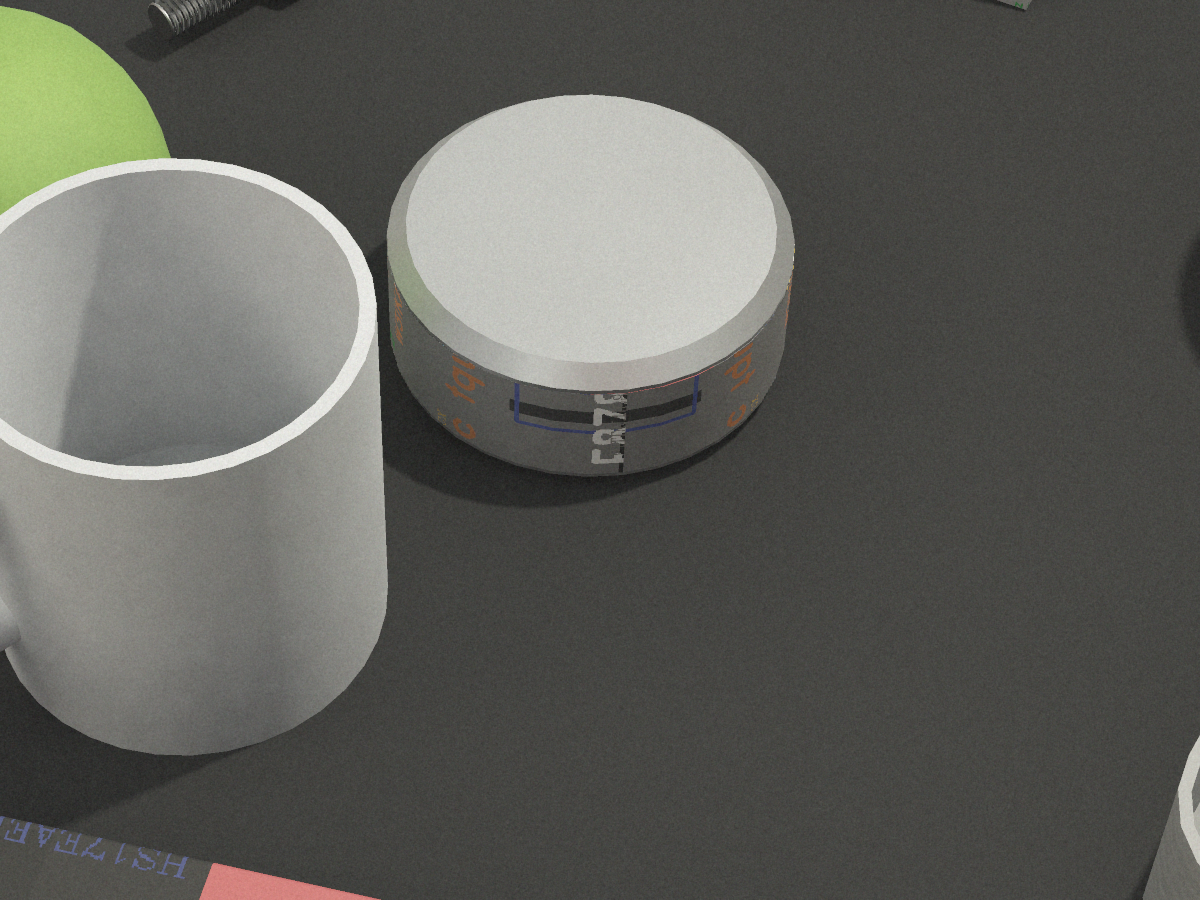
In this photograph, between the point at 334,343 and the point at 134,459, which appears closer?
the point at 334,343

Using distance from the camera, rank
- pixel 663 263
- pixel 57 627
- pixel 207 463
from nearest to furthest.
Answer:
pixel 207 463 < pixel 57 627 < pixel 663 263

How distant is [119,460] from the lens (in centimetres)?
61.3

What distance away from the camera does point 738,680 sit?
58.8cm

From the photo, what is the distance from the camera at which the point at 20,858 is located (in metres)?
0.51

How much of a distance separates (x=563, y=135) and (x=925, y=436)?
10.0cm

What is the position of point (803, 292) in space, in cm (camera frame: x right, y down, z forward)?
(4.5, -3.5, 65.5)

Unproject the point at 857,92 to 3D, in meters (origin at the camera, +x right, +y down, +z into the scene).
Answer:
(0.060, -0.084, 0.696)

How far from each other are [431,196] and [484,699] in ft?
0.36

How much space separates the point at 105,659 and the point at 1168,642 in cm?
21.0

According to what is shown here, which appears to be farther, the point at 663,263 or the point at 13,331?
the point at 663,263

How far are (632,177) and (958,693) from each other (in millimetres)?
129

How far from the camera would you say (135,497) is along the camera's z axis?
20.14 inches

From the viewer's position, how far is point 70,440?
59.9 centimetres

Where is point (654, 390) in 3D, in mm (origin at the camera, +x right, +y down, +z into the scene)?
(11, -12, 597)

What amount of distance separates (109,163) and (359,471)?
0.298 ft

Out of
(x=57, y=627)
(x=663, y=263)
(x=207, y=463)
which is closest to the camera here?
(x=207, y=463)

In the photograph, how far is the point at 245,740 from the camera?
1.879 ft

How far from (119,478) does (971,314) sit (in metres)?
0.22

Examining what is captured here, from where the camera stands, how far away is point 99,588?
0.53 metres

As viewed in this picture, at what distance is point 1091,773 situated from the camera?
0.58 metres

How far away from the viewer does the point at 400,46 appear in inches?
27.61
